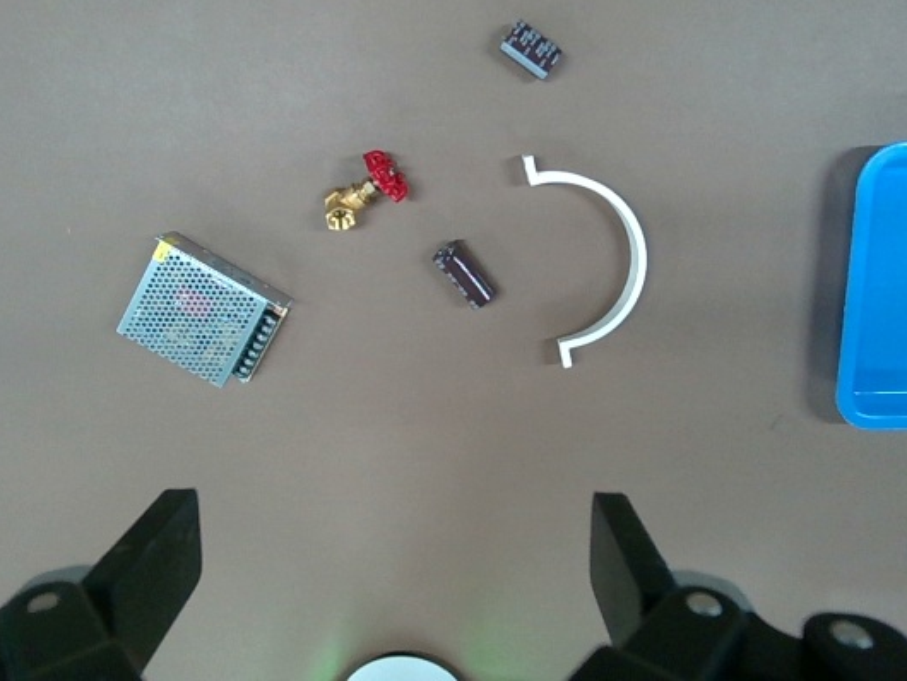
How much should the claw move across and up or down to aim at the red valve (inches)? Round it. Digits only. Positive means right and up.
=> -1, 4
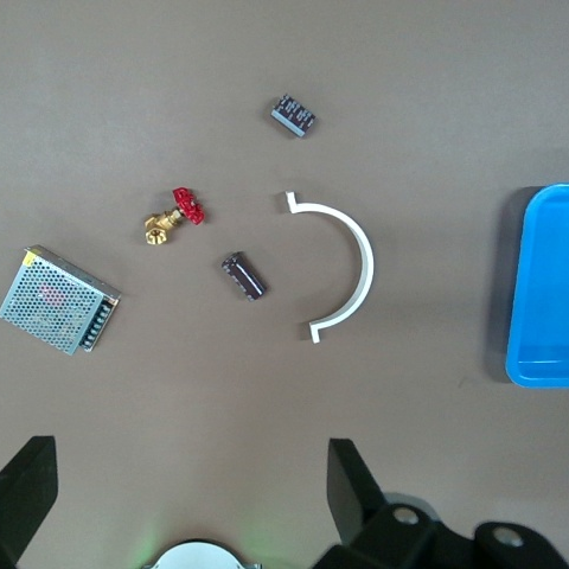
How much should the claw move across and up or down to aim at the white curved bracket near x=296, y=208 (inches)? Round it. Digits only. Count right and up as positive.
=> 4, 5
